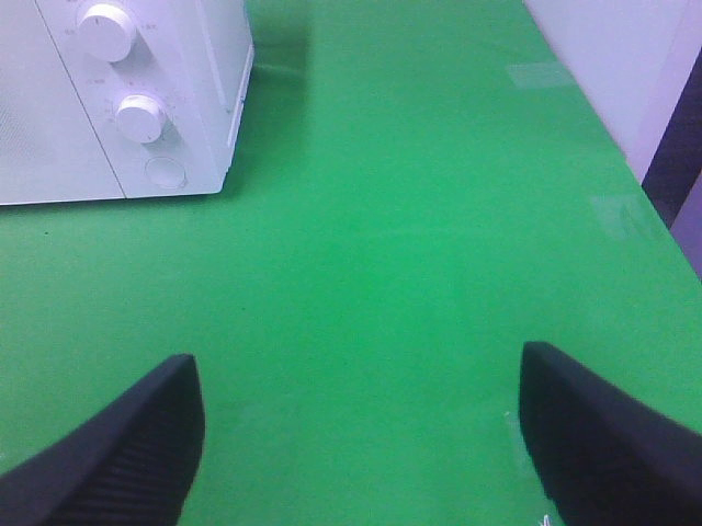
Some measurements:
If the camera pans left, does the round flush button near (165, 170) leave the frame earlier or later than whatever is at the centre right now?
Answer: later
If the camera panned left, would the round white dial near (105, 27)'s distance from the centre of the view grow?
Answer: no
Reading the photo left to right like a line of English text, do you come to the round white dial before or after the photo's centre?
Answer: before
